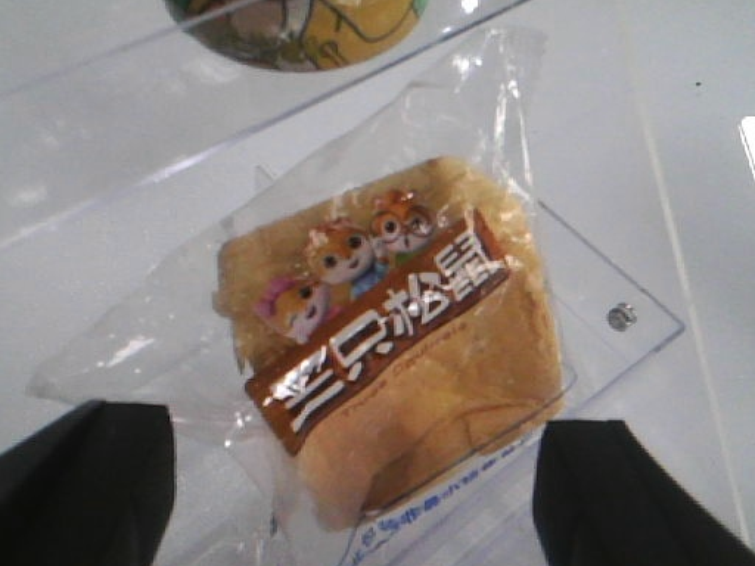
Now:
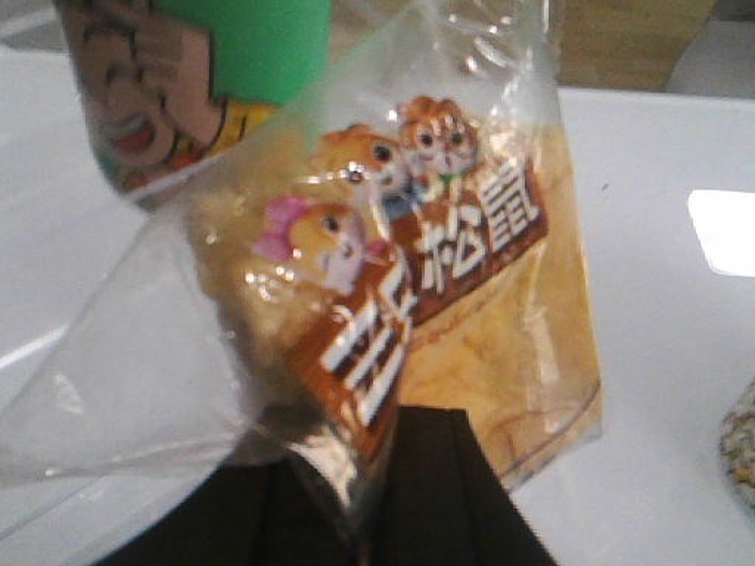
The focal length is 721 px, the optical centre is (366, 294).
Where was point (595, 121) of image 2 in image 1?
[680, 9]
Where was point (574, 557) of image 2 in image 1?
hidden
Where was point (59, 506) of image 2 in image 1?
hidden
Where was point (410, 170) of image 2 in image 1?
moved
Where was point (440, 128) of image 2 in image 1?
moved
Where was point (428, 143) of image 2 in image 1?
moved
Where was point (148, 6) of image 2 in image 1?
out of view
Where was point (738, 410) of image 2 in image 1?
out of view
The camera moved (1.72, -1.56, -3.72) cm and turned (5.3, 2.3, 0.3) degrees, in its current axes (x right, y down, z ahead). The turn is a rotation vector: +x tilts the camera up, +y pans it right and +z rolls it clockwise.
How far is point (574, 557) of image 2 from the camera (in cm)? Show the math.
Same point in image 1: hidden, so can't triangulate
Depth by eye ≈ 34.9 cm
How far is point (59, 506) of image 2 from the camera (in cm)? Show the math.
Same point in image 1: hidden, so can't triangulate
Depth by eye ≈ 34.2 cm
